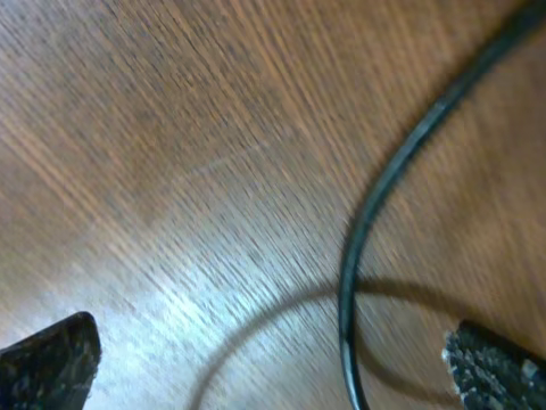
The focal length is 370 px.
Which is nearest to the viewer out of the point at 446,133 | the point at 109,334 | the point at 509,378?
the point at 509,378

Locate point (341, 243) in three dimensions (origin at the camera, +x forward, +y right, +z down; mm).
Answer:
(114, 21, 12)

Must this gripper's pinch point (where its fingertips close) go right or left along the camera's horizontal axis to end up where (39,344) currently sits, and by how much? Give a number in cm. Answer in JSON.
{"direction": "left", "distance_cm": 4.8}

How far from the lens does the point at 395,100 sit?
0.093m

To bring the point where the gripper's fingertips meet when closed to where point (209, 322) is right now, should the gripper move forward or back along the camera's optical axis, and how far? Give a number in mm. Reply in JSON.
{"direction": "forward", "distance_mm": 36}

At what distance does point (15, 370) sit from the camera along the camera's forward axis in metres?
0.066

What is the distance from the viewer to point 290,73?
9.2 centimetres

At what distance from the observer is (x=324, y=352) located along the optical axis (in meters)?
0.136

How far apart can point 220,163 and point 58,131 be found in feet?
0.147

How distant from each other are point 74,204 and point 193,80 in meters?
0.054

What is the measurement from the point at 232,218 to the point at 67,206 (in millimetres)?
50

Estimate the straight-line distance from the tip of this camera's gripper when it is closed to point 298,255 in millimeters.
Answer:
29

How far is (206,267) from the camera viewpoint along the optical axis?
12.0cm

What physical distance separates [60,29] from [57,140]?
0.029 m

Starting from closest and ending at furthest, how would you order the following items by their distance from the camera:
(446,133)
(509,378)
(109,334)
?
(509,378)
(446,133)
(109,334)

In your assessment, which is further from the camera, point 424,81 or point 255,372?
point 255,372

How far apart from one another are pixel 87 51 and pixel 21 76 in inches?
0.77

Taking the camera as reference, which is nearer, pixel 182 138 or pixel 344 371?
pixel 182 138

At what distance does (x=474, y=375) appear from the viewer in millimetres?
86

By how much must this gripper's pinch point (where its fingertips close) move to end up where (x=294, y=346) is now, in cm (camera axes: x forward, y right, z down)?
(4.0, 0.6, 1.8)

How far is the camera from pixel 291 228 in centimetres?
11.2

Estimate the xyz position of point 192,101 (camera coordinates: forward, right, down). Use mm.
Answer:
(96, -21, -27)

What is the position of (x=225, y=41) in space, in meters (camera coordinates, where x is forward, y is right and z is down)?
(0.089, -0.011, -0.039)

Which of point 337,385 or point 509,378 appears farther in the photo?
point 337,385

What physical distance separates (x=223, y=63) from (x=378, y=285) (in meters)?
0.082

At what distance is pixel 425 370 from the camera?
0.450 ft

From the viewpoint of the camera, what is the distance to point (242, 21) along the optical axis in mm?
87
